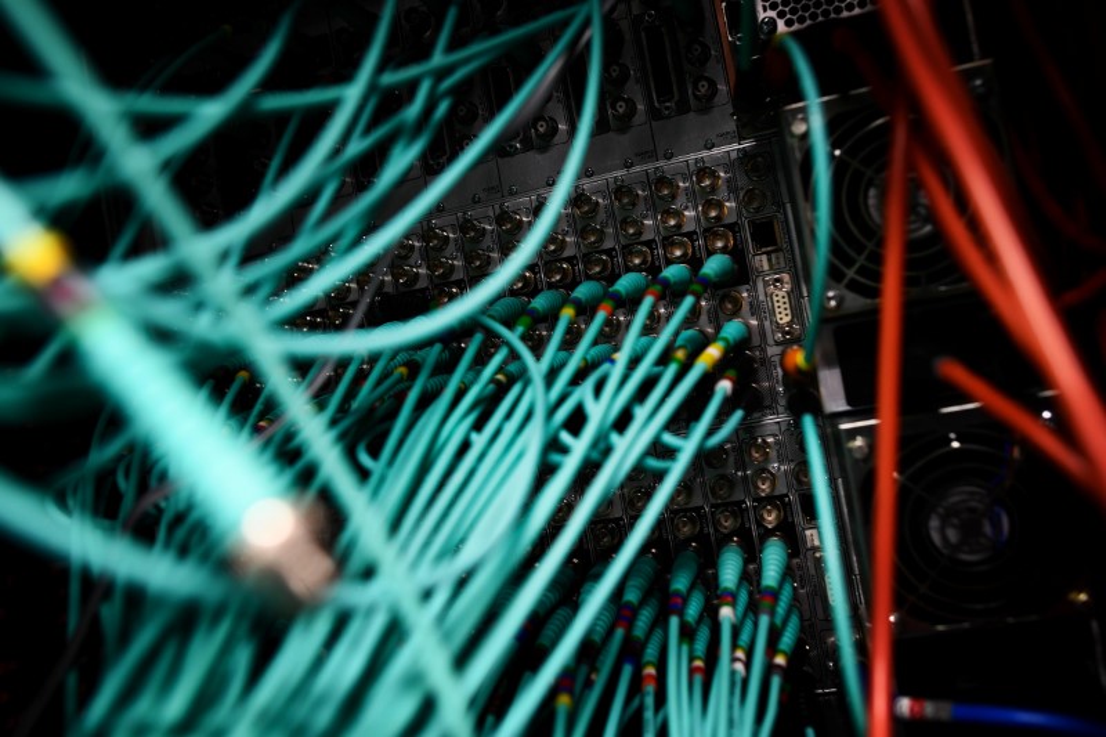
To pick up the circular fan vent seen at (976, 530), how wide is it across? 82mm.
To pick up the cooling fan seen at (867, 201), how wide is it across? 94mm.
